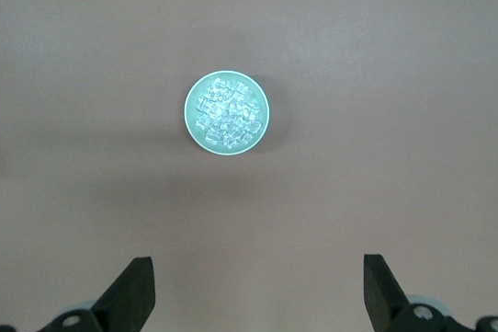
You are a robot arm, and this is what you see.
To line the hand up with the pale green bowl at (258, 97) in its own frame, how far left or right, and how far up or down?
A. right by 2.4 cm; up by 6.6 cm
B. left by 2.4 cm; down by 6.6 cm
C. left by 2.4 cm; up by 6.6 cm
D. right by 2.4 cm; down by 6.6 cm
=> C
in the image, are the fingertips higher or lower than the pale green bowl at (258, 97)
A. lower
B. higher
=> A
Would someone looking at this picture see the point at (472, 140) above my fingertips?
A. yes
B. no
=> A
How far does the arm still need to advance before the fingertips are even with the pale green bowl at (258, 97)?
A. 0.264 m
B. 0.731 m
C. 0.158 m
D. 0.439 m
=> D
